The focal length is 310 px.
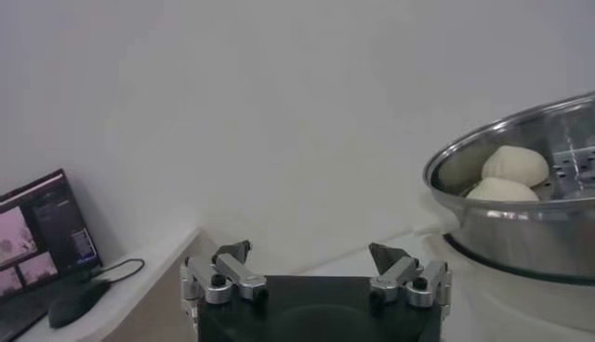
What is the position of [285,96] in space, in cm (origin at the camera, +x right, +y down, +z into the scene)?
(-2.6, -17.6, 67.5)

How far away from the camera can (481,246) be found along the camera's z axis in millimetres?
298

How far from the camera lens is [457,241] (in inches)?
13.13

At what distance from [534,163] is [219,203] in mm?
612

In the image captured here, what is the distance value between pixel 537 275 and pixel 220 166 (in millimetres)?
615

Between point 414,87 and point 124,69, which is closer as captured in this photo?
point 414,87

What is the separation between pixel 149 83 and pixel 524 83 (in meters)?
0.806

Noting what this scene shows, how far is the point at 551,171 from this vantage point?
1.348 ft

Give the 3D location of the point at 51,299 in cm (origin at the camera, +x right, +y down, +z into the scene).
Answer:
(-54.0, 27.1, 66.6)

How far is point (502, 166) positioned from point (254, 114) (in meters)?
0.484

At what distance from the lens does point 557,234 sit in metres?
0.235

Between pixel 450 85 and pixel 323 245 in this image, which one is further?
pixel 323 245

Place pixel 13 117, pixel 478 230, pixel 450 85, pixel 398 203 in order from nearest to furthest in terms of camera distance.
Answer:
pixel 478 230
pixel 450 85
pixel 398 203
pixel 13 117

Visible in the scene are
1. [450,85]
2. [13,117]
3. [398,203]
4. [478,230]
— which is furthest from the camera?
[13,117]

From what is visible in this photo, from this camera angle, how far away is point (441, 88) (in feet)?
2.066

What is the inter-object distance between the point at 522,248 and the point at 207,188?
631 millimetres

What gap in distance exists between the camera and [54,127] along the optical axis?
0.758 m

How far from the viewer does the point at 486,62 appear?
0.608 m

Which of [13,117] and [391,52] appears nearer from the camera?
[391,52]

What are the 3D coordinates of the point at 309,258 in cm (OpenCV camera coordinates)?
(2.8, 19.9, 73.9)

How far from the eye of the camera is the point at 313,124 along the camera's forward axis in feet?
2.229

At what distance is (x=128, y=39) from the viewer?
69.7 cm

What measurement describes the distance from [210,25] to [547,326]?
2.428 ft
